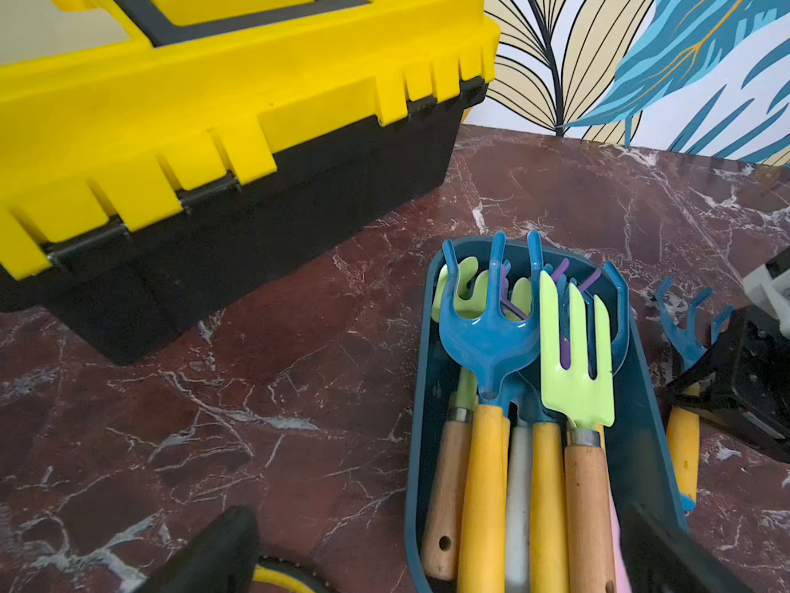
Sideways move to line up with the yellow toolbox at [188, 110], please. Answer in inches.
4.7 in left.
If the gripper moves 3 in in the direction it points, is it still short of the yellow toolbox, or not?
Yes.
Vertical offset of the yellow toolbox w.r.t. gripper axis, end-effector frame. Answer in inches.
3.2 in up.
